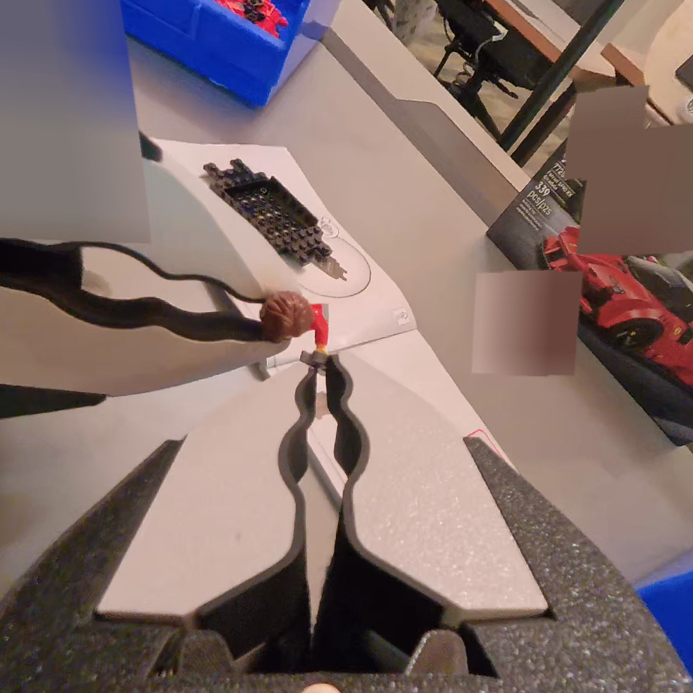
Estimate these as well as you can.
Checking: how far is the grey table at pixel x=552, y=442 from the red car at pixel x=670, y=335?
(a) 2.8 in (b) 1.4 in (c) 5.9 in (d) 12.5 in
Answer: c
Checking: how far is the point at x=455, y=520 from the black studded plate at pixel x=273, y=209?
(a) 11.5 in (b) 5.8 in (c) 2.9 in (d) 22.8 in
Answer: a
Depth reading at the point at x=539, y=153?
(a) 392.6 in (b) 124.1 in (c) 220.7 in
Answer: b
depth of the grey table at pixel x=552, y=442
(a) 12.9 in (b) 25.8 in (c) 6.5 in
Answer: a
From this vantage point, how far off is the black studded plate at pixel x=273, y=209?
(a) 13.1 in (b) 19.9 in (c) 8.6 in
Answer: a
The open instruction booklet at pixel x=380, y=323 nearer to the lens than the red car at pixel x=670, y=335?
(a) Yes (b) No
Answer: a
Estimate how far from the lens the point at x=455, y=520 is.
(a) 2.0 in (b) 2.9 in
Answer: b
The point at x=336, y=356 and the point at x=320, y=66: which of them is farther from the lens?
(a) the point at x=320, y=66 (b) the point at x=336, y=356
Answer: a
